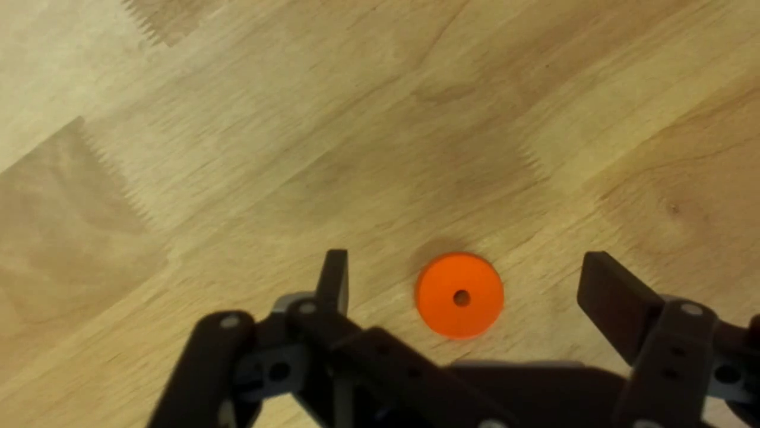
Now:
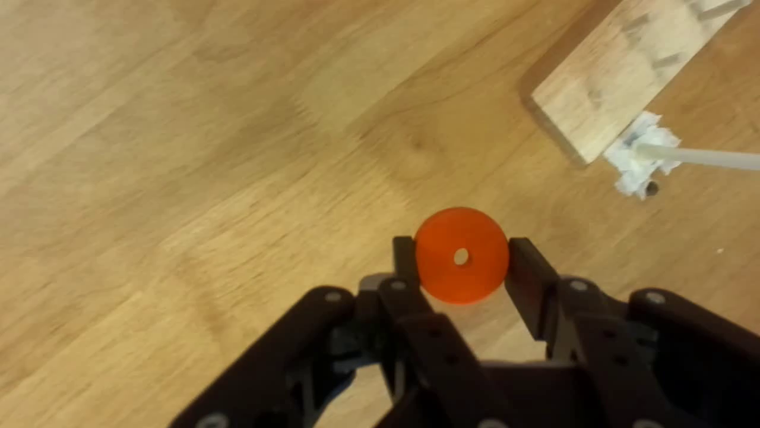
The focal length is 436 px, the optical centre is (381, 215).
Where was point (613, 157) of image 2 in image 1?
out of view
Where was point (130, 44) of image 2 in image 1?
[346, 82]
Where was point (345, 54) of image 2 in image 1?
[589, 96]
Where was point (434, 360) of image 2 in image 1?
on the gripper
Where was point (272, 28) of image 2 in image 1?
[504, 64]
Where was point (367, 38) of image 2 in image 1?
[618, 76]
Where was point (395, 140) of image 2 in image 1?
[645, 202]
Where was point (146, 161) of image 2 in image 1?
[351, 214]
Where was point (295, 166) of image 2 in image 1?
[518, 228]
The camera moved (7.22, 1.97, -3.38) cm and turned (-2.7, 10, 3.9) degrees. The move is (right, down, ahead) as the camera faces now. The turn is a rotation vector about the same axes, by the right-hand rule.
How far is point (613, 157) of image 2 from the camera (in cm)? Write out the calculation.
Match in image 1: out of view, so can't triangulate
Depth ≈ 26.2 cm
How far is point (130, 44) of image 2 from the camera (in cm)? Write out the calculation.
Match in image 1: (346, 82)
Lens distortion: small
Corrected for the turn = (346, 82) rotated by (2.7, -10, -3.9) degrees = (256, 60)
Shift in x = 256 − 130 = 126 px
Pixels from centre = 256 − 381 = -125 px
Depth = (focal length × move right − pixels from centre × move ahead) / shift = (436 × 7.22 − (-125) × (-3.38)) / 126 = (3147.92 − 422.5) / 126 = 2725.42 / 126 = 21.6 cm
